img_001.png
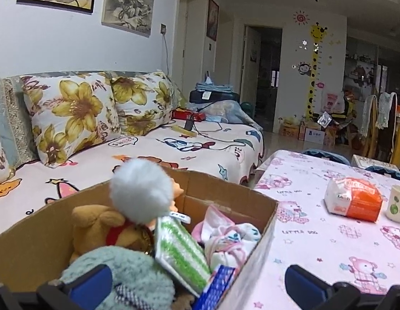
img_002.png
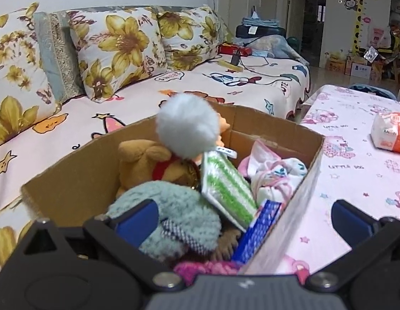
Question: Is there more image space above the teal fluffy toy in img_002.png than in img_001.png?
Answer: no

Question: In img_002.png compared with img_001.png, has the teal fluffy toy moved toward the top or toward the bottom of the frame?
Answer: toward the top

